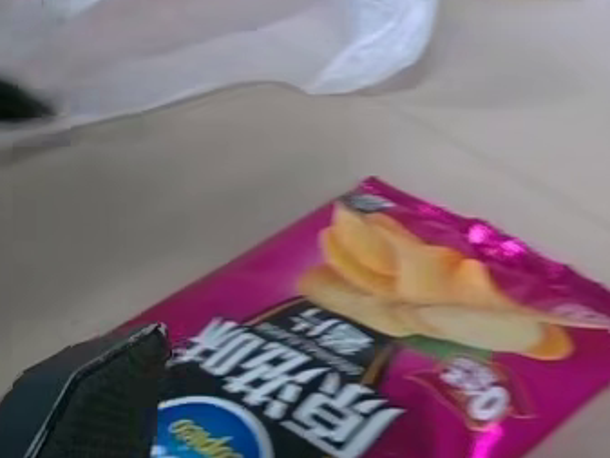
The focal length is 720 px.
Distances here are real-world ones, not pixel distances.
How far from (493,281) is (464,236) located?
1.12 inches

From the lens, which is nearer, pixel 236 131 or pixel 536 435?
pixel 536 435

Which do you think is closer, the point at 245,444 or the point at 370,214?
the point at 245,444

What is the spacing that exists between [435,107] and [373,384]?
8.74 inches

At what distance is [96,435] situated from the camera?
0.247 ft

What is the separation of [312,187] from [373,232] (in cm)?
7.4

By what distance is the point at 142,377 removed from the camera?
0.299ft

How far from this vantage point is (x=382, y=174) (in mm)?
328

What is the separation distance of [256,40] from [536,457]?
0.290 metres

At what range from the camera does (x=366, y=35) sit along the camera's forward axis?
0.378m

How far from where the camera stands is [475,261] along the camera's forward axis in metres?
0.247

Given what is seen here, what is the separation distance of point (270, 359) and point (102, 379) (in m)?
0.119

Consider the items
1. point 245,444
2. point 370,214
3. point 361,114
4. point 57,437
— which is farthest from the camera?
point 361,114

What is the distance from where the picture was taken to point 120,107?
363 mm

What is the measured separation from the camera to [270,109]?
14.50 inches

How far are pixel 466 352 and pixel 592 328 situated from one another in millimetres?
49

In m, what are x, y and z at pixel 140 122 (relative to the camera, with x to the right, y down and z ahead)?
(-0.079, -0.051, 0.355)

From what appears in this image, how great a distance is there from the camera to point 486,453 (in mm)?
177

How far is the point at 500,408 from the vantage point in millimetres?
183

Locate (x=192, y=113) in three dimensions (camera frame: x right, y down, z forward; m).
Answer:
(-0.055, -0.057, 0.364)

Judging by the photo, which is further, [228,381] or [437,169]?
[437,169]

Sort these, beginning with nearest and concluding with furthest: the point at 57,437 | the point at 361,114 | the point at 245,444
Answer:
the point at 57,437, the point at 245,444, the point at 361,114

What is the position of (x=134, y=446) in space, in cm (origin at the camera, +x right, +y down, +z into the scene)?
(-2.1, 2.7, 8.7)
